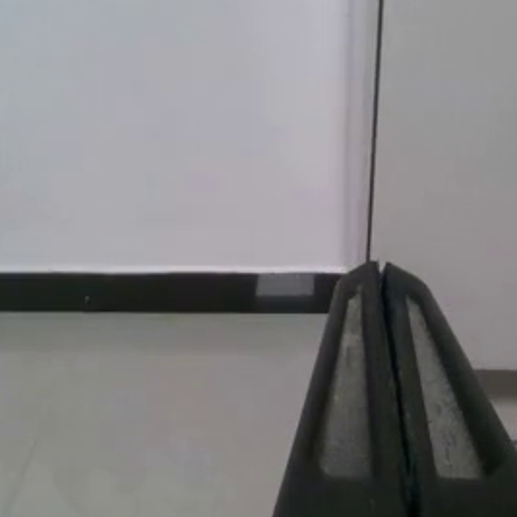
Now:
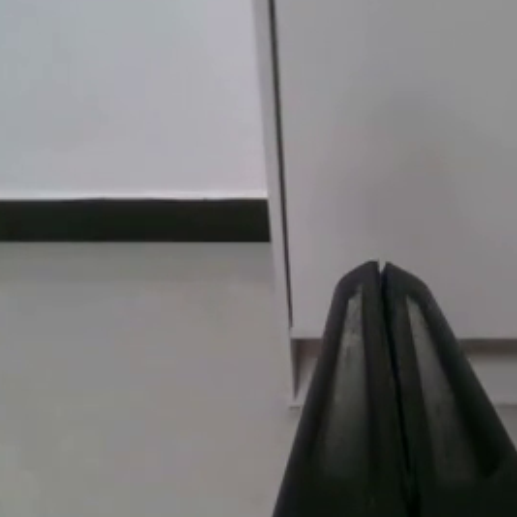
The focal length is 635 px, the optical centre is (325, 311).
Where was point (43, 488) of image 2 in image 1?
[139, 512]
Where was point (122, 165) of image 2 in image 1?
[209, 242]
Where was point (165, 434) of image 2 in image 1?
[245, 466]
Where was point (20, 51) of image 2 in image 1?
[140, 147]
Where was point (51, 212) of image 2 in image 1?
[143, 282]
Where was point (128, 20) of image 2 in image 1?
[230, 123]
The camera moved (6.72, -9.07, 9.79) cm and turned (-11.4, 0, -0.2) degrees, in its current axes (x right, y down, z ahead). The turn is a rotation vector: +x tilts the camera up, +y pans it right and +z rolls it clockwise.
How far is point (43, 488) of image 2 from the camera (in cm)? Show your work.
Same point in image 1: (139, 512)
Lens distortion: small
Without the rotation = (139, 512) rotated by (11.4, 0, 0.2) degrees = (146, 379)
Disparity in y = 379 − 488 = -109 px
Pixels from centre = 379 − 311 = 68 px
Depth = (focal length × move down − pixels from centre × move ahead) / disparity = (635 × (-9.07) − 68 × 9.79) / (-109) = (-5759.45 − 665.72) / (-109) = -6425.17 / (-109) = 58.9 cm
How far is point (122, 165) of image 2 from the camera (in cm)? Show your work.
Same point in image 1: (209, 242)
Lens distortion: small
Without the rotation = (209, 242) rotated by (11.4, 0, 0.2) degrees = (204, 109)
Disparity in x = 204 − 122 = 82 px
Pixels from centre = 204 − 325 = -121 px
Depth = (focal length × move right − pixels from centre × move ahead) / disparity = (635 × 6.72 − (-121) × 9.79) / 82 = (4267.2 − (-1184.59)) / 82 = 5451.79 / 82 = 66.5 cm
